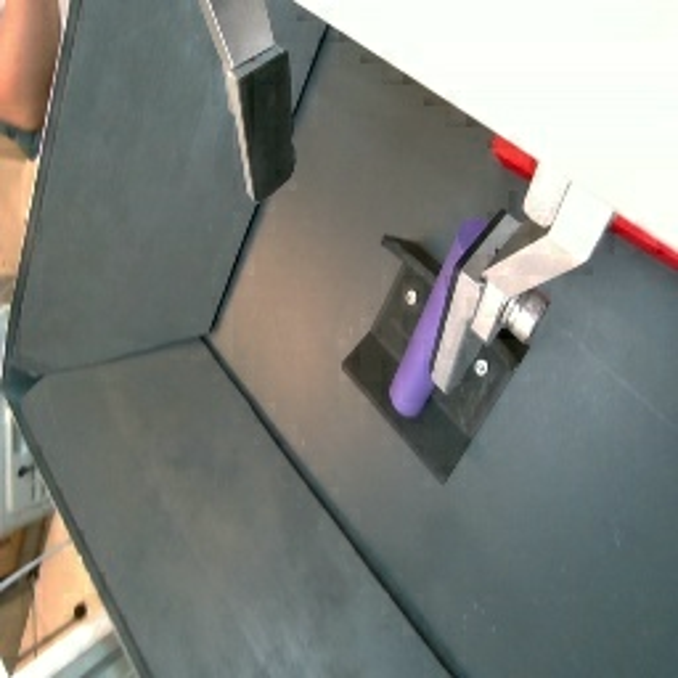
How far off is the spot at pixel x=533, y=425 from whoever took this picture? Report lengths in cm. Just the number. 34
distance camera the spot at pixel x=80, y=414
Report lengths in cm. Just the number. 49
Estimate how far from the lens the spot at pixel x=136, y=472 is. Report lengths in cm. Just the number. 46
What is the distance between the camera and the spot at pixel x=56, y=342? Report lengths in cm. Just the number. 49
